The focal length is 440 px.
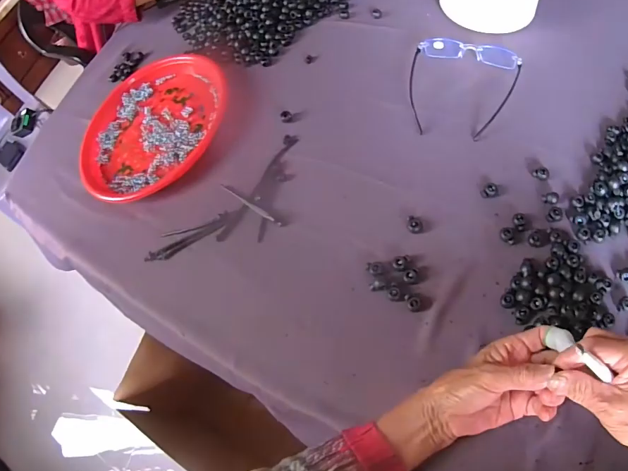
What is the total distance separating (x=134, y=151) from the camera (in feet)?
1.985

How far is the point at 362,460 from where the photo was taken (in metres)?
0.336

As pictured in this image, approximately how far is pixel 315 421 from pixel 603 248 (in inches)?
13.83

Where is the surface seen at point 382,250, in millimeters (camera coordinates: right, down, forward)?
(71, 16, 451)

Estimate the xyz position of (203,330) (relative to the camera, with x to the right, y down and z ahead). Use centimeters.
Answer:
(-12.6, 10.4, 46.9)

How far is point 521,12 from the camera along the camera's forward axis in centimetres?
50.5

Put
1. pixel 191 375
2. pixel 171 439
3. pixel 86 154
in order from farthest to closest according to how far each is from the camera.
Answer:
1. pixel 191 375
2. pixel 171 439
3. pixel 86 154

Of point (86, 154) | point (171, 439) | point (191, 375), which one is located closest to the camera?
point (86, 154)

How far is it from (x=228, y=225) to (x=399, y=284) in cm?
21.3

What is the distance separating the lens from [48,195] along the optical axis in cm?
66.0

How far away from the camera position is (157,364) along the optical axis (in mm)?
731

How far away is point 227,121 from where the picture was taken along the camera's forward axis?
57.4 centimetres

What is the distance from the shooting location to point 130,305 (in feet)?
1.688

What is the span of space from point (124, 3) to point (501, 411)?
860 mm

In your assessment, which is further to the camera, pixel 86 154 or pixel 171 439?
pixel 171 439

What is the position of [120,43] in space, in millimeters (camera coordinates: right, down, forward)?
(-395, -380, 749)

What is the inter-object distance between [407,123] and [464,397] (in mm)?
323

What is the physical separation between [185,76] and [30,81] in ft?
5.051

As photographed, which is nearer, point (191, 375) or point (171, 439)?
point (171, 439)

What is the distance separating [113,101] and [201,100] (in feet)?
0.561

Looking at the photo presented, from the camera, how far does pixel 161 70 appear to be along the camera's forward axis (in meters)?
0.657

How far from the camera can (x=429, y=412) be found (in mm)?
341
